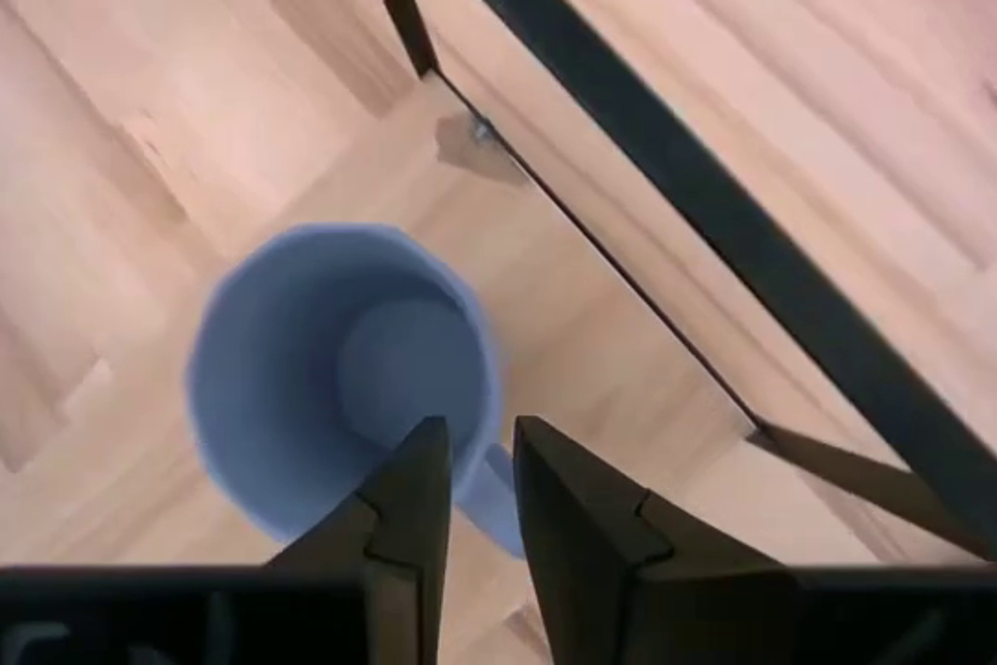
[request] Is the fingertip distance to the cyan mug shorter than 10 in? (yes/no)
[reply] Yes
